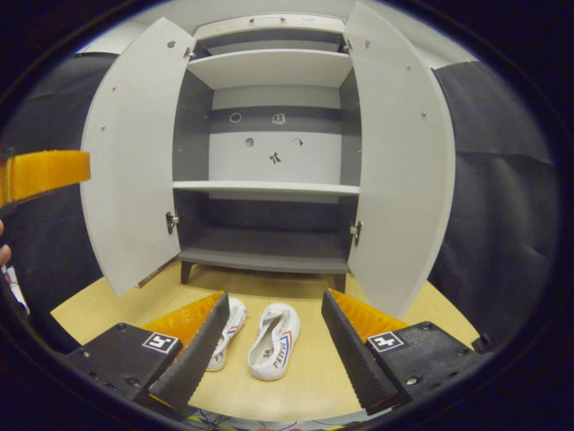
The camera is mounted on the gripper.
pixel of the white shoes	(274, 340)
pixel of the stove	can't see any stove
the spot at pixel (175, 270) distance from lens	22 in
more distant: the spot at pixel (389, 203) or the spot at pixel (324, 334)	the spot at pixel (324, 334)
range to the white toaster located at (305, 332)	not visible
